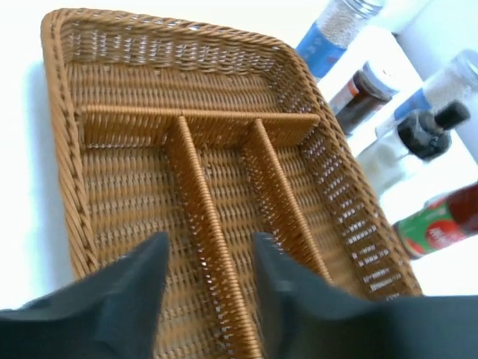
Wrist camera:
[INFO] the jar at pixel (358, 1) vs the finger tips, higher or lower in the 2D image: higher
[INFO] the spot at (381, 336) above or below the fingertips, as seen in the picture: below
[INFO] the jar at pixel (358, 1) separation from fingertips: 37 cm
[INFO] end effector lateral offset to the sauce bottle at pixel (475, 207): right 27 cm
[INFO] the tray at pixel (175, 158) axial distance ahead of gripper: 16 cm
